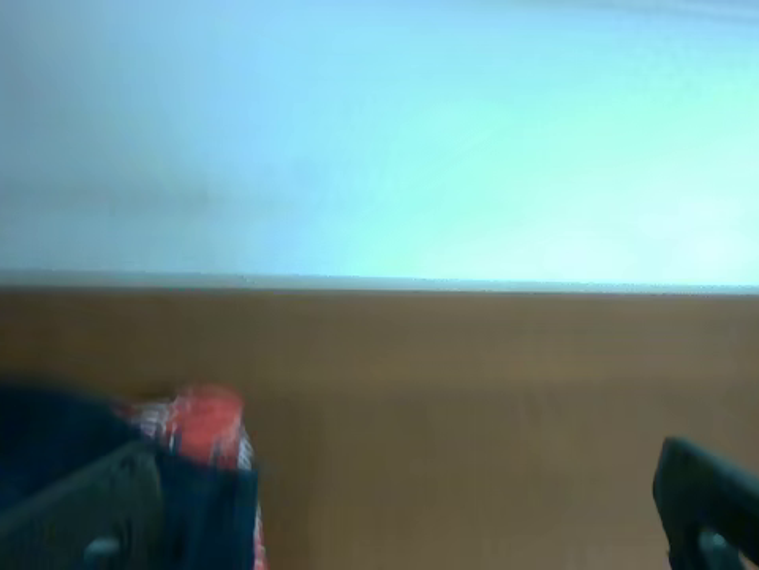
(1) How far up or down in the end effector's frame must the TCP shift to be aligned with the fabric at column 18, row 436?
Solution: 17.8 centimetres down
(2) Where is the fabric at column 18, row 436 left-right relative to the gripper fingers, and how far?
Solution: 27.4 centimetres to the left
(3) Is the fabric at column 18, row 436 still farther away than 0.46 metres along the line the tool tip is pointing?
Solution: No
